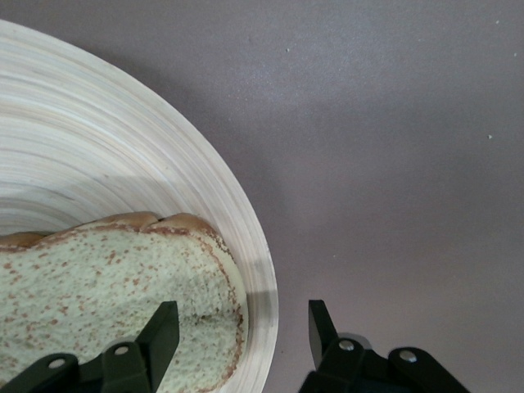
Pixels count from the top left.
Picture-wise, does getting the bread located at <83, 286> to the plate located at <95, 147> require moving it down or up?
up
Which lateral direction should the end effector move to get clear of the bread located at <83, 286>?
right
Based on the image, should the gripper go left or right to approach the plate located at <95, 147>?
left
